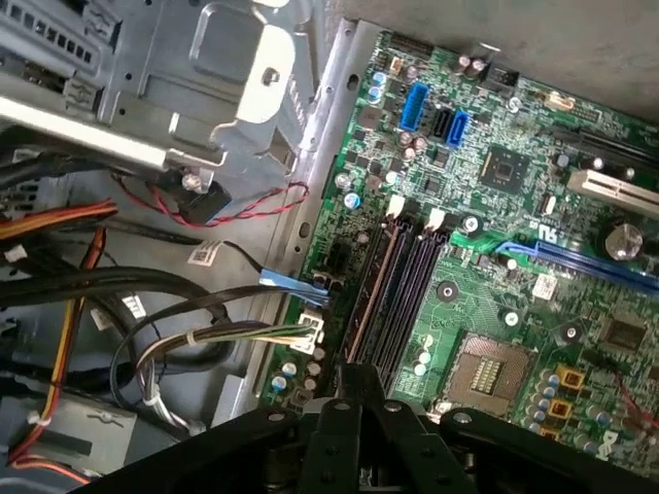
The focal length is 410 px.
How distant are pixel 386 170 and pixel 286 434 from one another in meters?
0.151

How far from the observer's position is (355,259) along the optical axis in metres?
0.221

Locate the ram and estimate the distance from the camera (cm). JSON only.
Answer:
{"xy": [374, 293], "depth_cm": 21.0}

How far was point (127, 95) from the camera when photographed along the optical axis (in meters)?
0.223

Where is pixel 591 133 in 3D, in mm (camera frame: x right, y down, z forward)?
(133, -60, 204)

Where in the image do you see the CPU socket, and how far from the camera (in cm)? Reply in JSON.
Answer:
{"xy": [484, 376], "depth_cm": 23.1}

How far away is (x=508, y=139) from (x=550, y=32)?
5.7 centimetres

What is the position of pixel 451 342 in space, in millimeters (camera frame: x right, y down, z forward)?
(68, 51, 229)

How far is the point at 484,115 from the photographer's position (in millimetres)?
213

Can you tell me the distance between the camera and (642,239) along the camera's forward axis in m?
0.218

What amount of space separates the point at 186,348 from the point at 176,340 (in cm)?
7.5

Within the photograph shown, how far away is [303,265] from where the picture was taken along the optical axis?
223 millimetres

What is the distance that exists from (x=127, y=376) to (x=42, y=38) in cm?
16.2

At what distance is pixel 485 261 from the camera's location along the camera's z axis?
0.727 feet

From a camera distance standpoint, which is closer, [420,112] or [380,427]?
[380,427]

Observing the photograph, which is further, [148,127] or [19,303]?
[148,127]

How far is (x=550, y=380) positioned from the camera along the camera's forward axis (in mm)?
225

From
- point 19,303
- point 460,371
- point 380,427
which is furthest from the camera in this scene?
point 460,371

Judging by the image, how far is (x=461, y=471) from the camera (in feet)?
0.264
